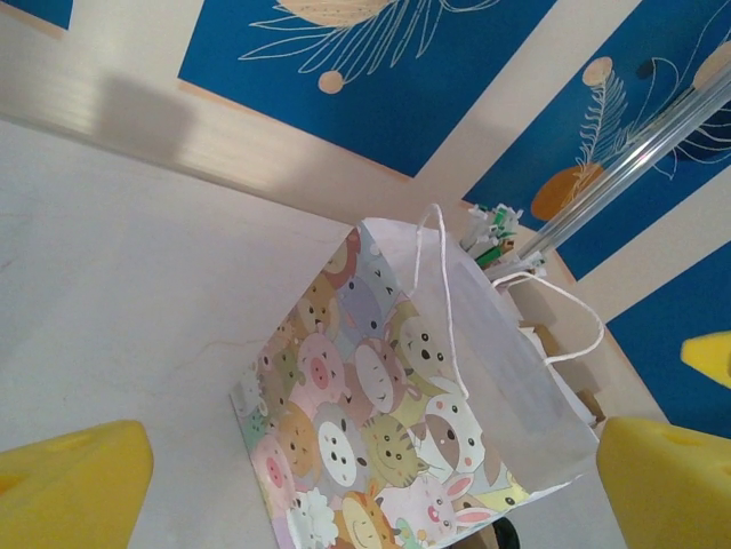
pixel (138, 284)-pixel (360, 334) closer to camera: Pixel (360, 334).
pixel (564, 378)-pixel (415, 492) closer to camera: Pixel (415, 492).
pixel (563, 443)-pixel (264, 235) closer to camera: Pixel (563, 443).
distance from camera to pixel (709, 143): 0.81 m.
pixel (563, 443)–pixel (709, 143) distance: 0.81 m.
